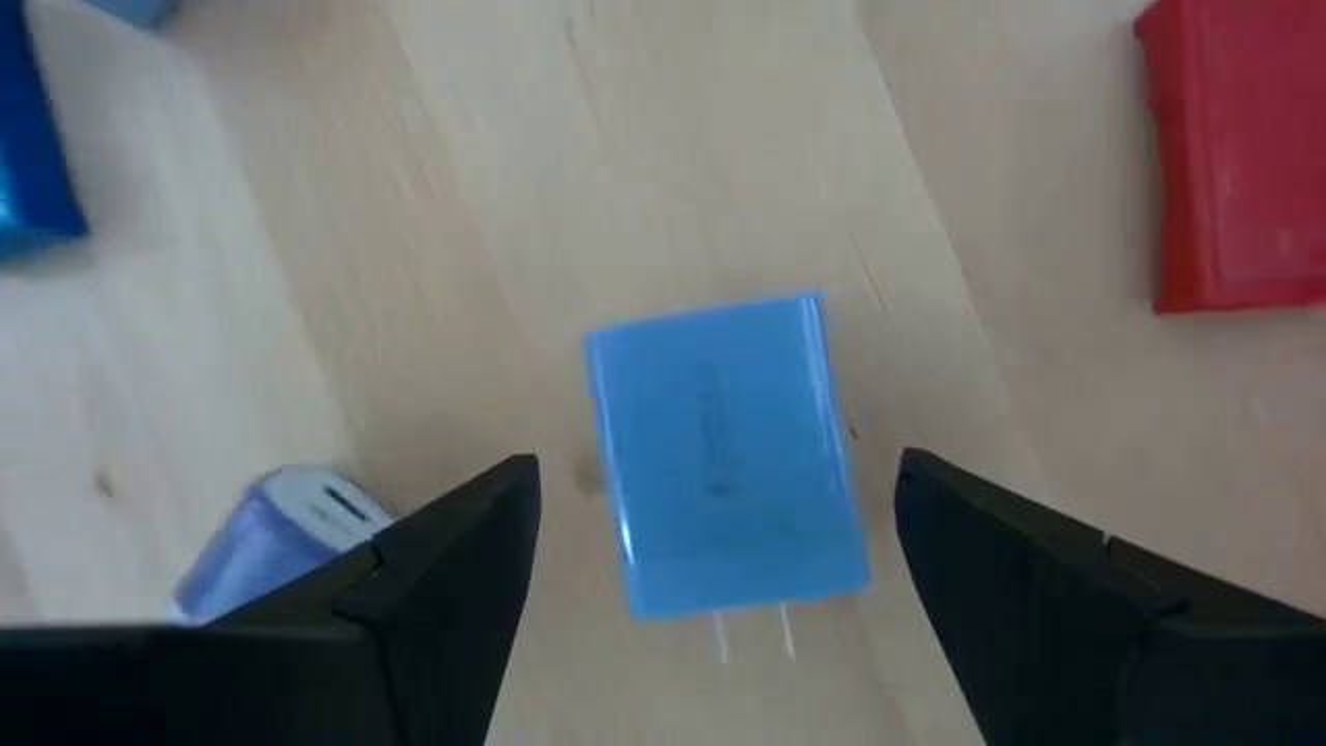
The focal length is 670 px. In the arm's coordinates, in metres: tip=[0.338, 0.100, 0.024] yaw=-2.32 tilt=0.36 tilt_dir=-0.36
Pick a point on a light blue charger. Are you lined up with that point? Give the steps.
Light blue charger: pixel (724, 450)
Where the gripper would land: (727, 479)
Gap right in the picture ≈ -0.001 m
Gap up in the picture ≈ 0.005 m
Picture right, in the arm's axes = (cos(yaw), sin(yaw)) = (cos(-2.32), sin(-2.32)) = (-0.681, -0.732)
Picture up, in the arm's axes = (-sin(yaw), cos(yaw)) = (0.732, -0.681)
Move = gap right × picture right + gap up × picture up = -0.001 × (-0.681, -0.732) + 0.005 × (0.732, -0.681) = (0.004, -0.003) m
Target = tip + move = (0.338, 0.100) + (0.004, -0.003) = (0.342, 0.097) m
Length of the move = √(0.004² + (-0.003)²) = 0.005 m
Lined up (within 0.02 m)? 0.005 < 0.02, so yes
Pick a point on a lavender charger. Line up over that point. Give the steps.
Lavender charger: pixel (272, 543)
Where the gripper would land: (727, 479)
Gap right in the picture ≈ -0.083 m
Gap up in the picture ≈ -0.015 m
Picture right, in the arm's axes = (cos(yaw), sin(yaw)) = (cos(-2.32), sin(-2.32)) = (-0.681, -0.732)
Picture up, in the arm's axes = (-sin(yaw), cos(yaw)) = (0.732, -0.681)
Move = gap right × picture right + gap up × picture up = -0.083 × (-0.681, -0.732) + (-0.015) × (0.732, -0.681) = (0.046, 0.071) m
Target = tip + move = (0.338, 0.100) + (0.046, 0.071) = (0.384, 0.171) m
Length of the move = √(0.046² + 0.071²) = 0.085 m
Lined up before the move (within 0.02 m)? 0.085 ≥ 0.02, so no
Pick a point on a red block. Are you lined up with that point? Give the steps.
Red block: pixel (1240, 177)
Where the gripper would land: (727, 479)
Gap right in the picture ≈ 0.091 m
Gap up in the picture ≈ 0.053 m
Picture right, in the arm's axes = (cos(yaw), sin(yaw)) = (cos(-2.32), sin(-2.32)) = (-0.681, -0.732)
Picture up, in the arm's axes = (-sin(yaw), cos(yaw)) = (0.732, -0.681)
Move = gap right × picture right + gap up × picture up = 0.091 × (-0.681, -0.732) + 0.053 × (0.732, -0.681) = (-0.023, -0.103) m
Target = tip + move = (0.338, 0.100) + (-0.023, -0.103) = (0.315, -0.003) m
Length of the move = √((-0.023)² + (-0.103)²) = 0.106 m
Lined up (within 0.02 m)? 0.106 ≥ 0.02, so no
